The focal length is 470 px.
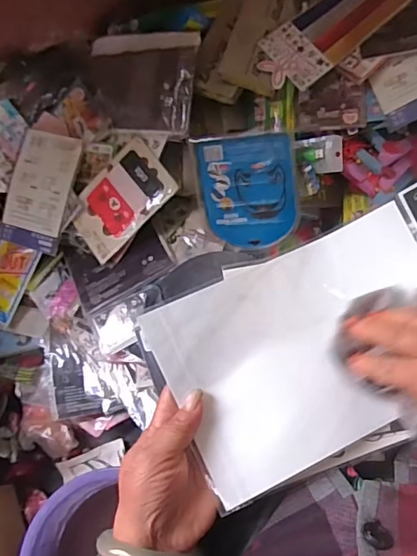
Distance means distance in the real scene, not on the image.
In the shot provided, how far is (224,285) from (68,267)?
55.4 cm

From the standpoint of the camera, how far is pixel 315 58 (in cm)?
75.0

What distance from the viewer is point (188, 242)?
80.4 cm

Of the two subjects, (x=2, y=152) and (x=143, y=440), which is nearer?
(x=143, y=440)

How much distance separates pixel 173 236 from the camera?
819 millimetres

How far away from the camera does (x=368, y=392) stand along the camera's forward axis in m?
0.34

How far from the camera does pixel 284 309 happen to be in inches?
14.49

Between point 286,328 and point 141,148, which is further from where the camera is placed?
point 141,148

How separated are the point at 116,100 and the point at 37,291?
1.121ft

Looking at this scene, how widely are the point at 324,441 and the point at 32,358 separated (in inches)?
26.17

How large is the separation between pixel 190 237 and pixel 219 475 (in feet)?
1.70

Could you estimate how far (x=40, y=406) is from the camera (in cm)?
84.1

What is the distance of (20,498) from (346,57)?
88.2cm

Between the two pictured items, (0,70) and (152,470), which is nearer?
(152,470)

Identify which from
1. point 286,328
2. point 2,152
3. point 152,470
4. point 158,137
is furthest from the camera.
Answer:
point 2,152

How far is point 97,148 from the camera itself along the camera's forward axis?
879 millimetres

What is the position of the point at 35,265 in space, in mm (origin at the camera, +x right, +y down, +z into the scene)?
(-279, -10, 880)

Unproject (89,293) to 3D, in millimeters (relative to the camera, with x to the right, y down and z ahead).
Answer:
(-183, 34, 821)

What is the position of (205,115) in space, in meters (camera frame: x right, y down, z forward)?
(0.006, -0.248, 0.802)

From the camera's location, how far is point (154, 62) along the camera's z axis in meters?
0.81

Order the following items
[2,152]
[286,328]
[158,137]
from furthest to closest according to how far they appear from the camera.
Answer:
[2,152]
[158,137]
[286,328]

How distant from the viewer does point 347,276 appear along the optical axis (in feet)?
1.20

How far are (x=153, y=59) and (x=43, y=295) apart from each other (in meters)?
0.41
